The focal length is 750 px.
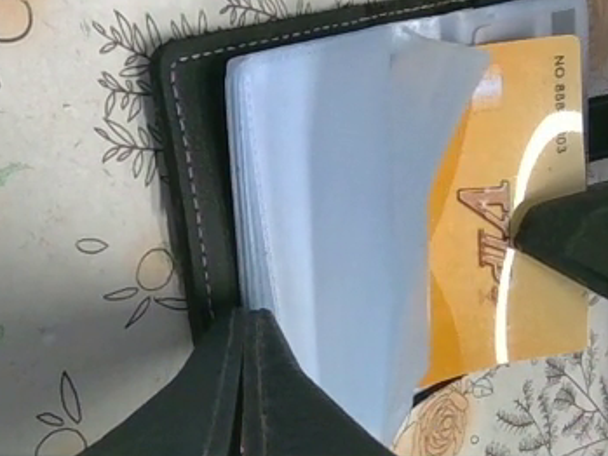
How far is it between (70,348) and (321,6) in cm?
8.8

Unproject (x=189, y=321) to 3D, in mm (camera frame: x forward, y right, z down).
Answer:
(146, -23, 18)

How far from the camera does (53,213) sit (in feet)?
0.402

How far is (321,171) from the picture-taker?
5.99 inches

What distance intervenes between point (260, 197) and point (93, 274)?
0.034 metres

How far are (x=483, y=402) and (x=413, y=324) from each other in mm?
65

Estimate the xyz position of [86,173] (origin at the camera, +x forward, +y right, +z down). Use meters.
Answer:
(0.126, -0.037, -0.009)

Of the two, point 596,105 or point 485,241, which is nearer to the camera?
point 485,241

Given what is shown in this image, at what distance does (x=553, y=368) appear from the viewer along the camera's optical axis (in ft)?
0.863

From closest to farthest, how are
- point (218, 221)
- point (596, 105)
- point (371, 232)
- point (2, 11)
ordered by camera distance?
point (2, 11), point (218, 221), point (371, 232), point (596, 105)

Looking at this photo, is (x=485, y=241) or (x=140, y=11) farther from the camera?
(x=485, y=241)

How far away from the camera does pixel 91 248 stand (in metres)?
0.129

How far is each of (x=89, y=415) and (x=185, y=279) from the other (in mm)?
31

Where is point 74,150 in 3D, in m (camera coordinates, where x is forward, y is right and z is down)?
(0.124, -0.039, -0.013)

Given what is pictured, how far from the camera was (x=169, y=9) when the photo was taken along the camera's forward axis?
0.134 metres

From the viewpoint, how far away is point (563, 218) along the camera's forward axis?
0.195 meters

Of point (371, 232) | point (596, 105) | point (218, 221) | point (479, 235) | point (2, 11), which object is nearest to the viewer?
point (2, 11)

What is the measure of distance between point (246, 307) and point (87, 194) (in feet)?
0.128

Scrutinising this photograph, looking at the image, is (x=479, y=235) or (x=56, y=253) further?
(x=479, y=235)

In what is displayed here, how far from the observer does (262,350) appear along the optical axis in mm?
116

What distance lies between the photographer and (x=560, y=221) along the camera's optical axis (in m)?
0.195

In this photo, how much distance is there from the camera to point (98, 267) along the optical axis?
130 millimetres

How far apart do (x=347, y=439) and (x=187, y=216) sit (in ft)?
0.216
